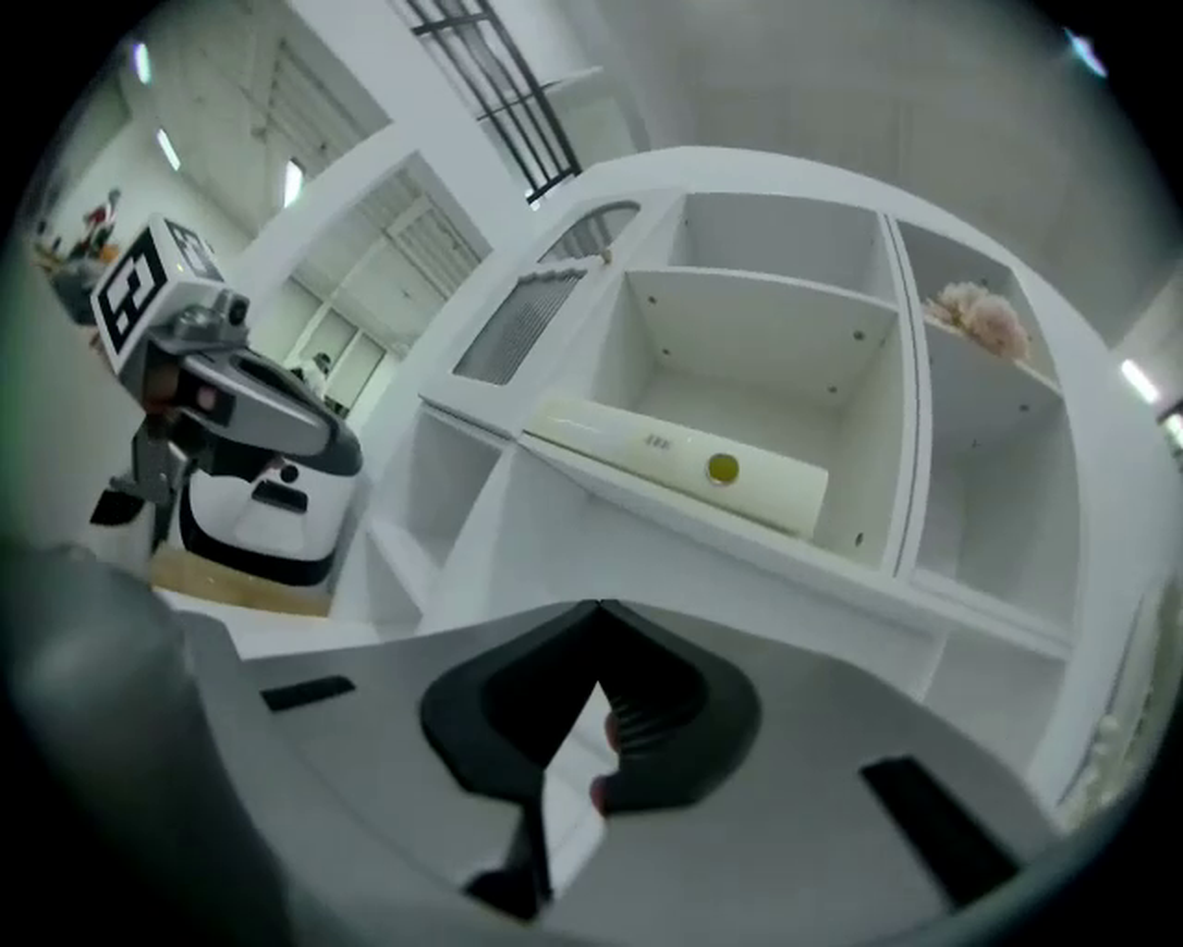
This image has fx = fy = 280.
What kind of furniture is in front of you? A white cabinet with open compartments.
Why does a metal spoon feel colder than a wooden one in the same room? Metal conducts heat away from your hand faster than wood does.
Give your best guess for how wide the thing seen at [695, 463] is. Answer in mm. 57 millimetres
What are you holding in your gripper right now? The gripper doesn't appear to be holding anything; its dark tips are closed together.
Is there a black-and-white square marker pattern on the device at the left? Yes, there is.
